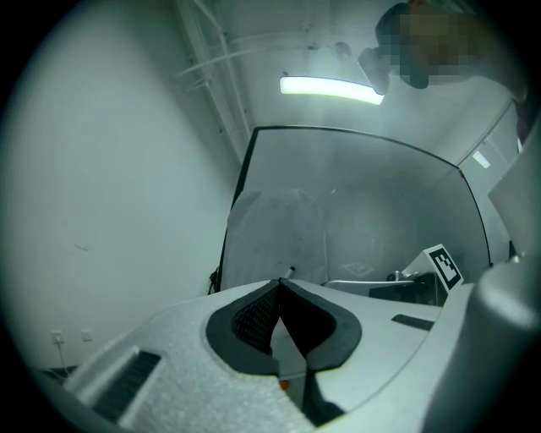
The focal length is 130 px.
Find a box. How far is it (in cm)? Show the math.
Position in the image: (279, 232)
Edge pixels: (225, 240), (325, 234)
Size in the image = √((325 - 225)² + (240 - 234)²) = 100 px
Physical size ≈ 21.2 cm
Distance = focal length × physical size / size in the image = 130 × 21.2 / 100 = 27.6 cm
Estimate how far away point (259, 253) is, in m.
0.25
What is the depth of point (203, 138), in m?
1.69
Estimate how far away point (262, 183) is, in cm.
32.4
